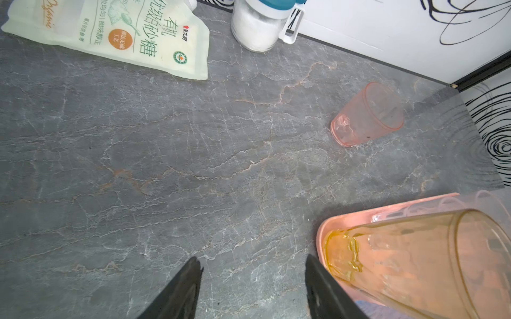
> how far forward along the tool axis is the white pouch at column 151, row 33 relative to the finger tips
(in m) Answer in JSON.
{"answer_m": 0.221}
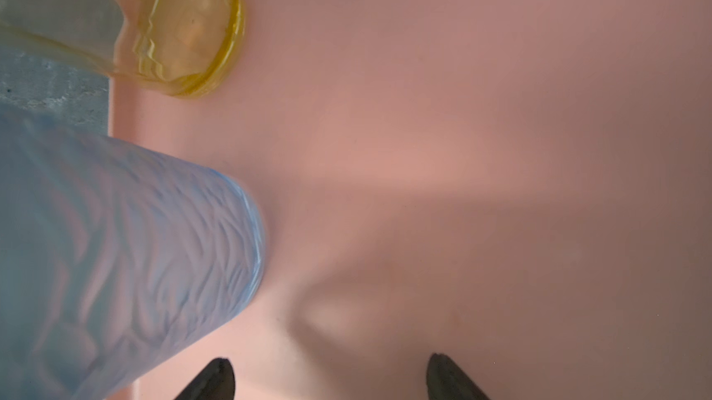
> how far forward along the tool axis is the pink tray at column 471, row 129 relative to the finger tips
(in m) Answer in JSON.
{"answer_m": 0.033}
